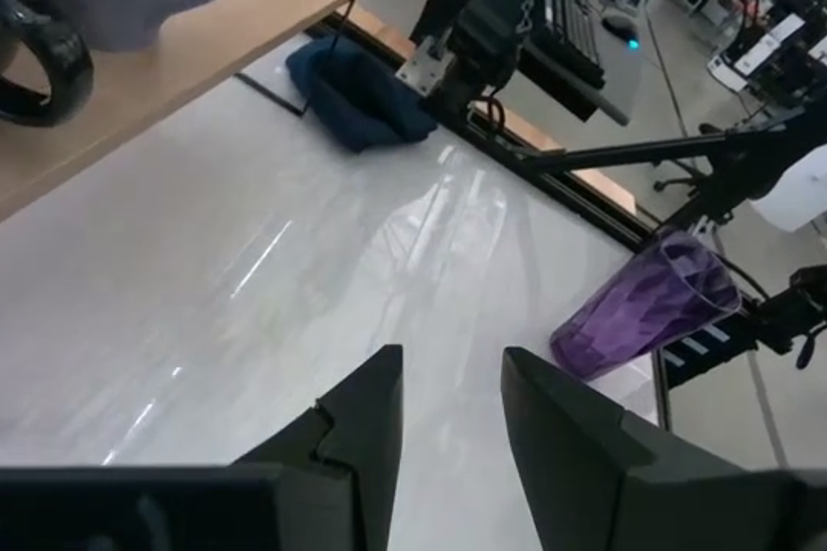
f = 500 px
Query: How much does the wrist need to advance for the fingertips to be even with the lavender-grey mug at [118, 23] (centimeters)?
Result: 17.0cm from the fingertips.
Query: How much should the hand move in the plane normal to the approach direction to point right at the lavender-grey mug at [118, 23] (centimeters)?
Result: Move 15.2cm to the left and 9.1cm up.
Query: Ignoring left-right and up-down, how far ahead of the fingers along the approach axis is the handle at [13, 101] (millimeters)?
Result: Close to 99mm.
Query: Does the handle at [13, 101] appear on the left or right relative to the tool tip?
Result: left
